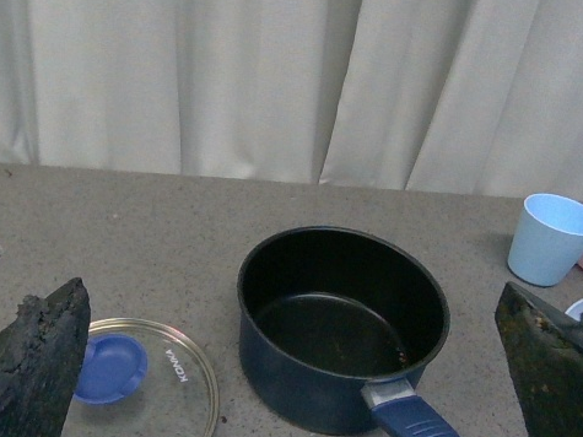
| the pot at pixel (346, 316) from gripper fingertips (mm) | 404 |
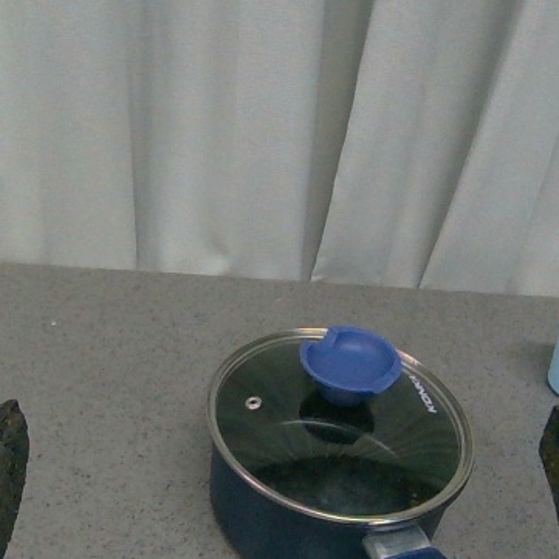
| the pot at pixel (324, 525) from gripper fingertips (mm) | 254 |
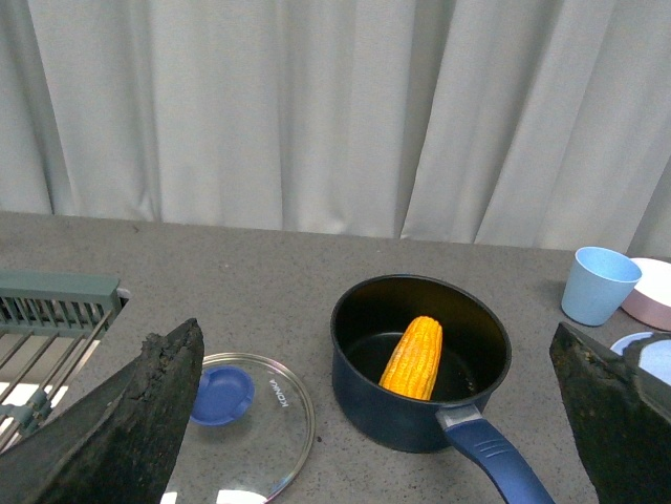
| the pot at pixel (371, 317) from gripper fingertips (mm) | 388 |
